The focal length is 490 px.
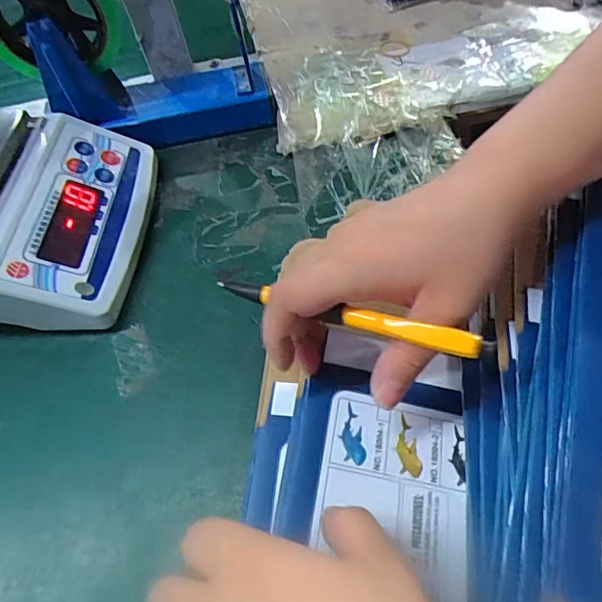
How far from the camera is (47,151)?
0.369 meters

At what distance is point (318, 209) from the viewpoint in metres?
0.398

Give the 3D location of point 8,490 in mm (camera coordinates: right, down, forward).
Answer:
(-168, 109, 292)

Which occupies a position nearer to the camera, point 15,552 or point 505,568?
point 505,568

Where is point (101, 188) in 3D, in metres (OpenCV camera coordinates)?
(-0.152, -0.086, 0.378)

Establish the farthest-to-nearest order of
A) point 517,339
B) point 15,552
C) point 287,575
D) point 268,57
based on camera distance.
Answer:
point 268,57 → point 15,552 → point 517,339 → point 287,575

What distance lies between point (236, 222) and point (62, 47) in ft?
0.579

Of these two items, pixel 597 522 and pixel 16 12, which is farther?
pixel 16 12

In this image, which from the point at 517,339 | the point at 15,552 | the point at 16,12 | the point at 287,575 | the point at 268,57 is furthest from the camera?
the point at 268,57

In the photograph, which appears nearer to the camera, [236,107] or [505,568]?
[505,568]

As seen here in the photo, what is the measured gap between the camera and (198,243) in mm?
383

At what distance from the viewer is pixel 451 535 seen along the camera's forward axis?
8.47 inches

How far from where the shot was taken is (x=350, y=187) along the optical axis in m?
0.407

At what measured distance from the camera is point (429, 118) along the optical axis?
0.436 meters

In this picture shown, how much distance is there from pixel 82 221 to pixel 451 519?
0.306 m

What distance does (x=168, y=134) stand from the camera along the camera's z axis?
44.4 cm

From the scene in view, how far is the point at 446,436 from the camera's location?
9.37 inches

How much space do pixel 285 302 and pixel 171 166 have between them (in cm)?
27.9

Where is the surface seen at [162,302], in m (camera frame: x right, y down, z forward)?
(-0.099, 0.001, 0.355)

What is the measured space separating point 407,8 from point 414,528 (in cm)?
53.0

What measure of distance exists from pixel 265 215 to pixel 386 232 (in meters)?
0.205

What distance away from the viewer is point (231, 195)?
0.410 meters

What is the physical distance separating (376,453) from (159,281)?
0.702ft
